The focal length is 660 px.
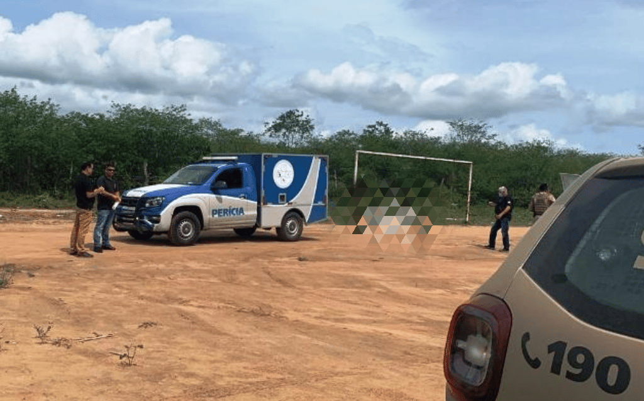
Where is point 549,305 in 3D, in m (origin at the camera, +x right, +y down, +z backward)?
(0.72, 0.33, -2.11)

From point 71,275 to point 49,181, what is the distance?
19013 millimetres

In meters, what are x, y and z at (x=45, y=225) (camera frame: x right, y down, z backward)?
(-8.38, 0.76, -20.16)

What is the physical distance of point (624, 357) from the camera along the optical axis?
6.08 feet

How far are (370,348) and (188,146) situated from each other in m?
23.3

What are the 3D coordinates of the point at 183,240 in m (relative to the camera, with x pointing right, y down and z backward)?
(-3.30, 0.94, -15.80)

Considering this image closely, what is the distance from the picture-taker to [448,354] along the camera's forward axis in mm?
2418

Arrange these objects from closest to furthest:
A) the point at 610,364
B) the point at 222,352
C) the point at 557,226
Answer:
the point at 610,364, the point at 557,226, the point at 222,352

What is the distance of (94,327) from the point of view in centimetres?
752

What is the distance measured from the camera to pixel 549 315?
2.08m

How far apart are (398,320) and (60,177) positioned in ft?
76.0

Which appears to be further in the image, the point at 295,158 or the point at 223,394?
the point at 295,158

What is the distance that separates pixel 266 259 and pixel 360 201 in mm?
3542

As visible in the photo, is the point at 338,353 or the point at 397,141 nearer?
the point at 338,353

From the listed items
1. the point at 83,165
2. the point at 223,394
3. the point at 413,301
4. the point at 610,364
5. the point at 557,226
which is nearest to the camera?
the point at 610,364

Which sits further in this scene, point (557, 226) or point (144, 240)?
point (144, 240)

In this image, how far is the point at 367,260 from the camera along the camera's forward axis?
15031mm

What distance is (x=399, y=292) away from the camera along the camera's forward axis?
11.2 metres

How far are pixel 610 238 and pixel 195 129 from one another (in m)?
29.2

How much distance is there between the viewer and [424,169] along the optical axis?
34344 mm

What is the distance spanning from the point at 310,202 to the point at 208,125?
28.5m

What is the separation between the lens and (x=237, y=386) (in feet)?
18.4

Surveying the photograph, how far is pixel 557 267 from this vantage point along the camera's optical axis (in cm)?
219
